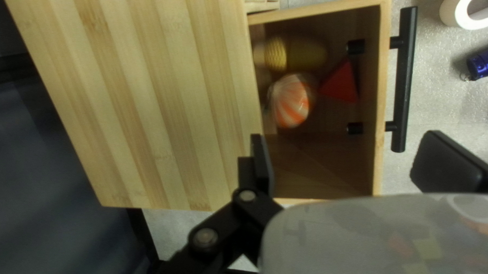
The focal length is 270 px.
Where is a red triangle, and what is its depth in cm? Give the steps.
Position in the image: (340, 84)
Endpoints: (337, 99), (348, 60)
Apparent span = √((348 − 337)² + (99 − 60)²) = 41 px
Actual span ≈ 4.4 cm
Distance = focal length × actual span ÷ apparent span = 270 × 4.4 ÷ 41 = 29.0 cm
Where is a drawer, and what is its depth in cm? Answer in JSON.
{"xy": [381, 101], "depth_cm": 19.0}
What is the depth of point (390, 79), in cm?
31.3
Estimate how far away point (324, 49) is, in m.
0.299
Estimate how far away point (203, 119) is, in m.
0.215
